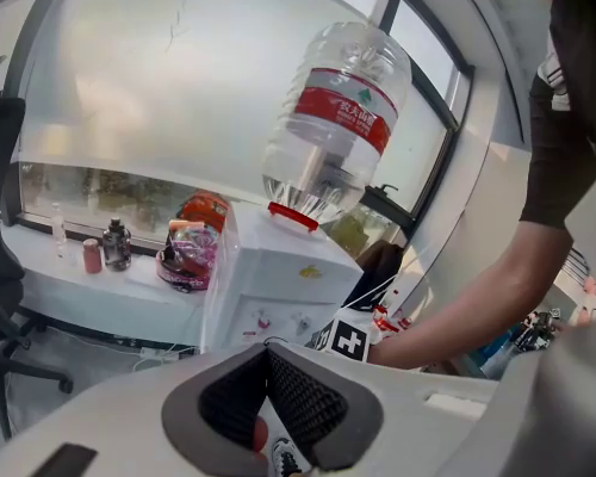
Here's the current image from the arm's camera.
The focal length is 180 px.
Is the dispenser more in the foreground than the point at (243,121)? yes
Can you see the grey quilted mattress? no
